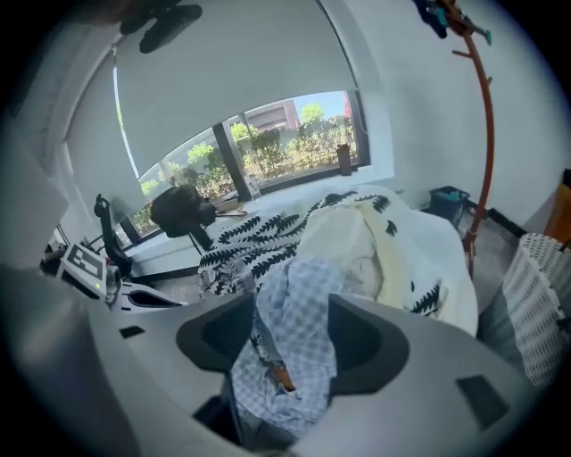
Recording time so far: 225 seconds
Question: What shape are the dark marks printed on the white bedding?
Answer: They are shaped like leafy sprigs or fern fronds.

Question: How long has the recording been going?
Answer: It has been going for 225 seconds.

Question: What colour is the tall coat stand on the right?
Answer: Orange-brown

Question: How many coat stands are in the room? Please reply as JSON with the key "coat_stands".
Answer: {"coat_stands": 1}

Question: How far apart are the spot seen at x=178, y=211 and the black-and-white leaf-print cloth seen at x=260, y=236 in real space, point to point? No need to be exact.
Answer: Straight line: 63 centimeters.

